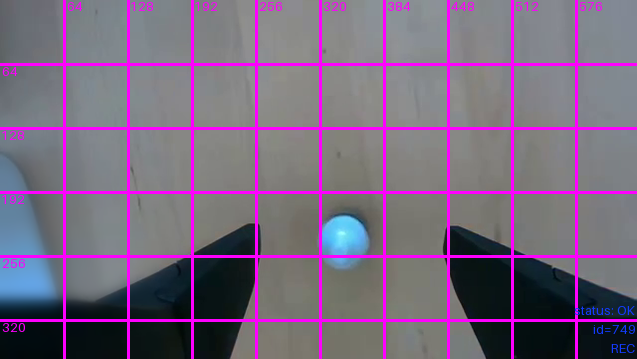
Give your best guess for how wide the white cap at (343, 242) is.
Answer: 0.7 inches
